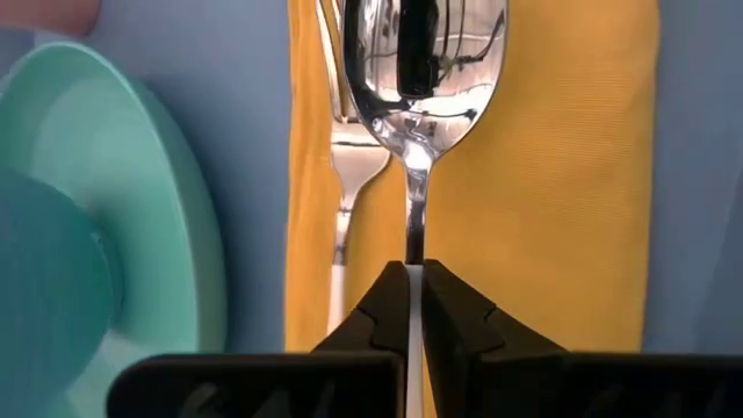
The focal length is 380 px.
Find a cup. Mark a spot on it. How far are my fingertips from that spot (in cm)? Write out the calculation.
Where the fingertips would meet: pixel (409, 274), depth ≈ 10.9 cm
Cup: pixel (60, 286), depth ≈ 18.5 cm
Forward = object depth - fingertip depth = 18.5 - 10.9 = 7.6 cm
Right of the fingertips ≈ -16.6 cm
Down from the fingertips ≈ 1.9 cm
Total distance = sqrt(forward^2 + right^2 + down^2) = sqrt(7.6^2 + (-16.6)^2 + 1.9^2) = 18.4 cm
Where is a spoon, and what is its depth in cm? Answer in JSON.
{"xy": [424, 45], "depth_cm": 9.6}
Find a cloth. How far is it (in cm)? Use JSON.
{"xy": [538, 215], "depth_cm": 11.4}
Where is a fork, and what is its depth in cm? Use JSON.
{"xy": [360, 157], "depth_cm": 14.2}
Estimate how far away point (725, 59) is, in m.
0.092
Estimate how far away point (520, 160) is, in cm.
11.6
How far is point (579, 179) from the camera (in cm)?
10.7
